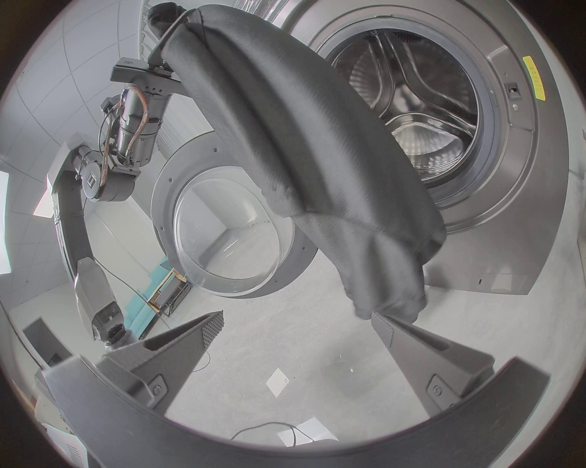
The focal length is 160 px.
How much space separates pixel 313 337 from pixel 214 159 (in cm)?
65.0

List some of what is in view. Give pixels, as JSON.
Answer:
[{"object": "hanging garment", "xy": [317, 158]}]

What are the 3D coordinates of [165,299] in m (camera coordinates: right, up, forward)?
(-2.042, -1.064, 1.994)

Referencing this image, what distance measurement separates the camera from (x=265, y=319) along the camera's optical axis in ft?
2.616

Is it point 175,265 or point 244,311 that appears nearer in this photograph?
point 175,265

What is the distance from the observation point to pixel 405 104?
0.307 m

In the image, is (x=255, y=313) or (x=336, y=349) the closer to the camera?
(x=336, y=349)

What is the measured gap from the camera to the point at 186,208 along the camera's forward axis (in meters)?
0.316

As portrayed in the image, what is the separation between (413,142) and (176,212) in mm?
678

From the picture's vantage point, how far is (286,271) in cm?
42.3

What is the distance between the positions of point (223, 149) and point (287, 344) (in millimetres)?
715

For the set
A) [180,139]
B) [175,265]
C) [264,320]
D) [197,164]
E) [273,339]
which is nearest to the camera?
[197,164]

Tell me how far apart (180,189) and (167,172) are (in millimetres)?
48

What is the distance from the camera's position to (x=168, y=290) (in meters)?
2.075

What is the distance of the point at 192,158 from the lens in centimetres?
28.9

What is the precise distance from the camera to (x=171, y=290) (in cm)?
210.8

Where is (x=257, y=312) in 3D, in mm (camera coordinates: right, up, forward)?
(-213, -476, 882)

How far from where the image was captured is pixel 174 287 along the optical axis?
2149mm
